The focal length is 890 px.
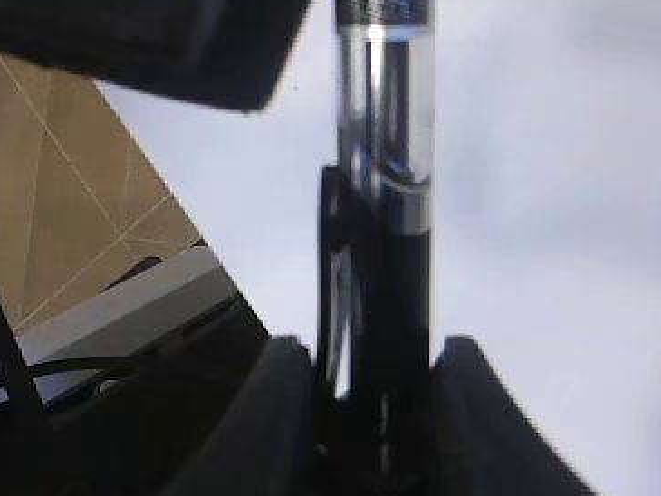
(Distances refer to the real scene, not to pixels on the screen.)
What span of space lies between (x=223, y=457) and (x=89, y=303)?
0.784m

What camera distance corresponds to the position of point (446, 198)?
362mm

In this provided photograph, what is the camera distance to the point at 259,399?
3.91 inches

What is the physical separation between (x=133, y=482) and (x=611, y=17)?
1.441ft

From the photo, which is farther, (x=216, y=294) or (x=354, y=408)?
(x=216, y=294)

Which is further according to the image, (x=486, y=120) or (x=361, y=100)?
(x=486, y=120)

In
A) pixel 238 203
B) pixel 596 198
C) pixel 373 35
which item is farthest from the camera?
pixel 238 203

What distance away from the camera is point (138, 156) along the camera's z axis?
127.8cm

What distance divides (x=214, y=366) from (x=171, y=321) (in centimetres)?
11.1

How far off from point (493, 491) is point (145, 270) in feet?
2.848

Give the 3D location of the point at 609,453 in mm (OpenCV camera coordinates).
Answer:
(106, 78, 341)

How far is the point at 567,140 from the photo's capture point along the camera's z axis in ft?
1.131

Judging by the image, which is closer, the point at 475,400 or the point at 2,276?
the point at 475,400

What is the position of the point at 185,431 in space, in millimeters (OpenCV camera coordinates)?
(-105, 133, 670)

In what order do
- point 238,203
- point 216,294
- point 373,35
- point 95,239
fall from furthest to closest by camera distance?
point 95,239, point 216,294, point 238,203, point 373,35

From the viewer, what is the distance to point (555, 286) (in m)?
0.347

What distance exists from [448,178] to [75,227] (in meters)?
1.053

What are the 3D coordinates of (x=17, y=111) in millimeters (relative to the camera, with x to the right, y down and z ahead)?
(-471, -207, 1358)

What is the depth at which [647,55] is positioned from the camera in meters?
0.334

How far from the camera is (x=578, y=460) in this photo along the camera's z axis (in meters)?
0.345

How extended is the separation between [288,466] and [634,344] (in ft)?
0.911

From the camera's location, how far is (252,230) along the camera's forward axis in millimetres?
391

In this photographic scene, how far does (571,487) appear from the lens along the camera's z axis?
0.082 meters
